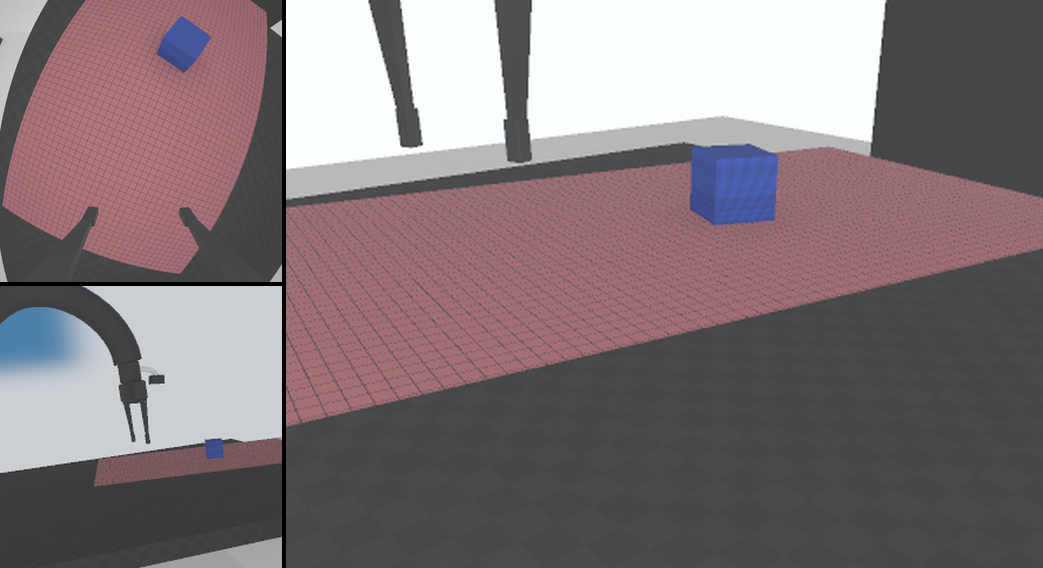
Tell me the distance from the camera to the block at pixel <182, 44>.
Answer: ~6.5 inches.
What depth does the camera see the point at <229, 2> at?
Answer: ~8.5 inches.
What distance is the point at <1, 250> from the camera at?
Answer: ~7.6 inches.
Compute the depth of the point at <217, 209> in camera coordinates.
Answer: ~8.9 inches.
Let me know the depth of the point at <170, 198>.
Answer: ~8.6 inches.
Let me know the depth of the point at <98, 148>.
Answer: ~8.1 inches.
